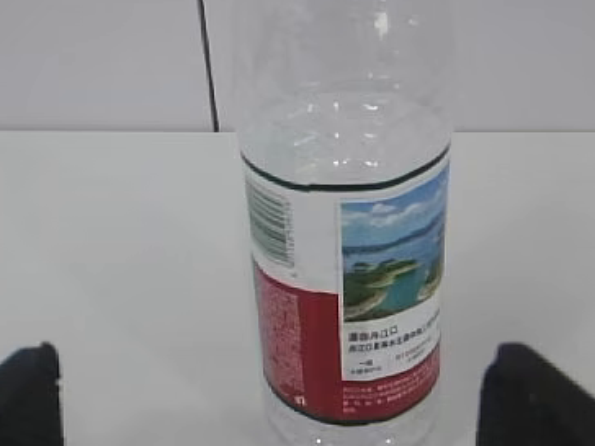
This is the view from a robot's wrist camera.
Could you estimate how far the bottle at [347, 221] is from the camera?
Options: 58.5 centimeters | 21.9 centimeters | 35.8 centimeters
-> 21.9 centimeters
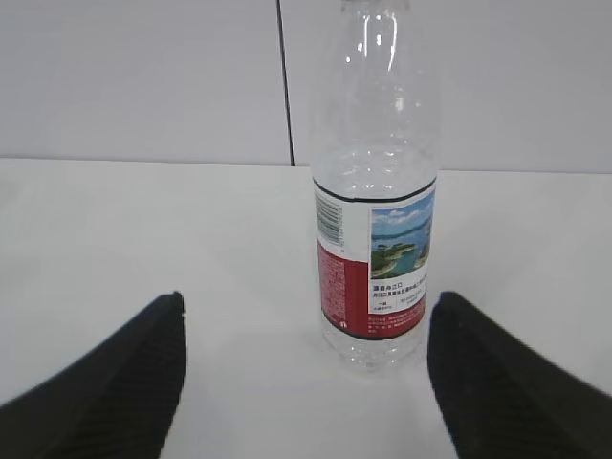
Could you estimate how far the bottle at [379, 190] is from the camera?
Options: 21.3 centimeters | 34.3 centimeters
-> 21.3 centimeters
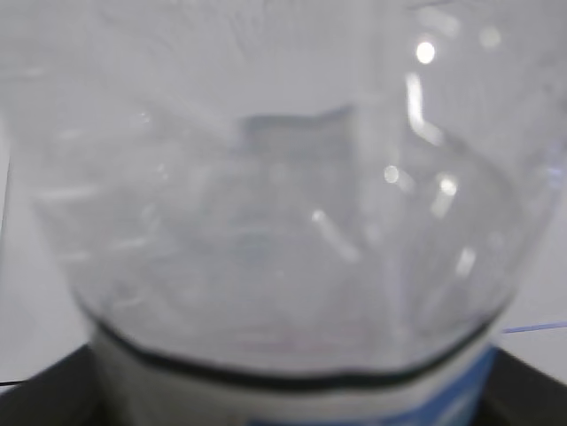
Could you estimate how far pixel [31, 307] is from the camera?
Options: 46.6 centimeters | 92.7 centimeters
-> 46.6 centimeters
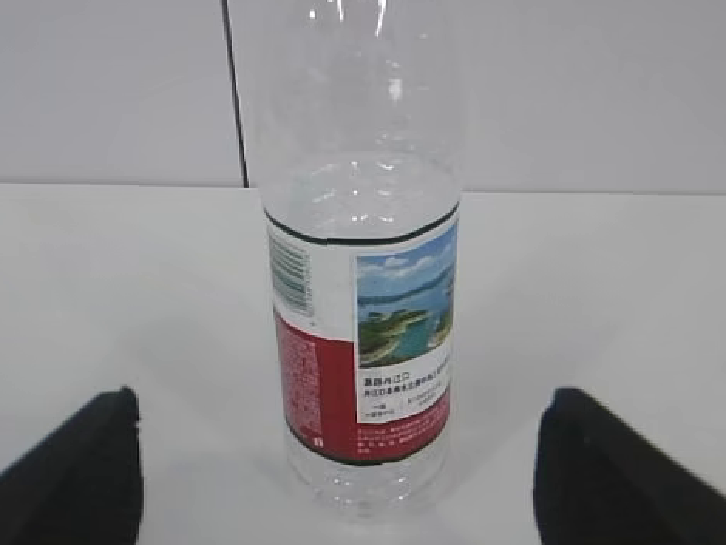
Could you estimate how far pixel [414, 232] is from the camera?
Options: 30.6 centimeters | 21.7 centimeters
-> 21.7 centimeters
